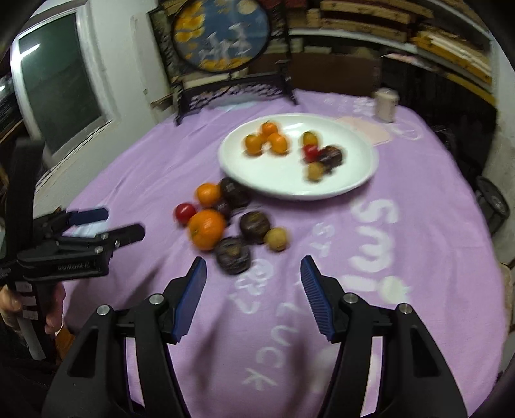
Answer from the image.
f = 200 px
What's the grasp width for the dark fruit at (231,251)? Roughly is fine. roughly 4 cm
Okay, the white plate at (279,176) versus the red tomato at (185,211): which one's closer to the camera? the red tomato
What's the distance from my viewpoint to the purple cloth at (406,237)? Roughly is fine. roughly 19 cm
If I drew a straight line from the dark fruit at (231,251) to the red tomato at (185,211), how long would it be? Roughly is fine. roughly 9 cm
